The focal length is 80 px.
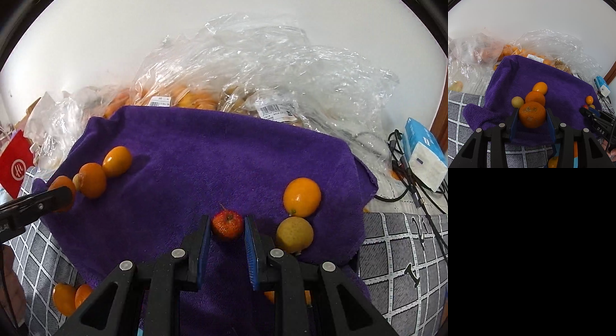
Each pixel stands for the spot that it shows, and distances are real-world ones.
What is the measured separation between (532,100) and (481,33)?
0.257 m

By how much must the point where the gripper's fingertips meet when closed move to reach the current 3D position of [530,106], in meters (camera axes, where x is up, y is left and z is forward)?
(0.013, 0.002, -0.022)

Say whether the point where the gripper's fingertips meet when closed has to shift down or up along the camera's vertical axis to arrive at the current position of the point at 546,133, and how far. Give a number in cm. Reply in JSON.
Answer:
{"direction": "down", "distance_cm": 4.9}

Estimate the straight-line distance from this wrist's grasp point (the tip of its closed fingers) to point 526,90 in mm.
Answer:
69

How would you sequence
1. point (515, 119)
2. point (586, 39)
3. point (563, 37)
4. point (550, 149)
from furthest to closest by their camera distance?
1. point (586, 39)
2. point (563, 37)
3. point (550, 149)
4. point (515, 119)

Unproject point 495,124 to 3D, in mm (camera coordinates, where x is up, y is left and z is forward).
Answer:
(-54, 49, 89)

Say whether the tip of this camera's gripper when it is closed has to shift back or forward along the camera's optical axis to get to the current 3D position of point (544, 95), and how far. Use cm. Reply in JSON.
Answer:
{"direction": "forward", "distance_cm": 5.1}

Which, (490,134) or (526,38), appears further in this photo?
(526,38)

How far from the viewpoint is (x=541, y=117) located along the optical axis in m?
0.097

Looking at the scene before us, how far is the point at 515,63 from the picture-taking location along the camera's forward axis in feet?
0.668

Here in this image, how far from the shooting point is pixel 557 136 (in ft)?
0.205

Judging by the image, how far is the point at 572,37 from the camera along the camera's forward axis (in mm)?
266

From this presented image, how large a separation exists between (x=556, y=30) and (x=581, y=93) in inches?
11.21

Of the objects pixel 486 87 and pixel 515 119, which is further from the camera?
pixel 486 87

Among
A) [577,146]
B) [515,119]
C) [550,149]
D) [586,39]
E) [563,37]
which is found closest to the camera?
[577,146]

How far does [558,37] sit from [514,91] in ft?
0.799

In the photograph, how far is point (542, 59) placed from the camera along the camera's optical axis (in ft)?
0.853

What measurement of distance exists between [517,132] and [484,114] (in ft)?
0.167

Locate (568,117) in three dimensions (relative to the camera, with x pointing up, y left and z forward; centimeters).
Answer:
(-8.2, -9.2, 17.1)

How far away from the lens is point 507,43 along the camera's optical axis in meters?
0.293

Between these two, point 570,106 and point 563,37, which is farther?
point 563,37

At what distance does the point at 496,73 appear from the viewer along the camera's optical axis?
15.3 centimetres

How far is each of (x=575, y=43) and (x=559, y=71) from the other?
0.184 m

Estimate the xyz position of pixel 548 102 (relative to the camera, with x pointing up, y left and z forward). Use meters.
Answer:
(-0.044, -0.039, 0.183)

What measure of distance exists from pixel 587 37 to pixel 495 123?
0.489m

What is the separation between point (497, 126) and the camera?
0.227 feet

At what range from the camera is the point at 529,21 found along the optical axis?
25.1 centimetres
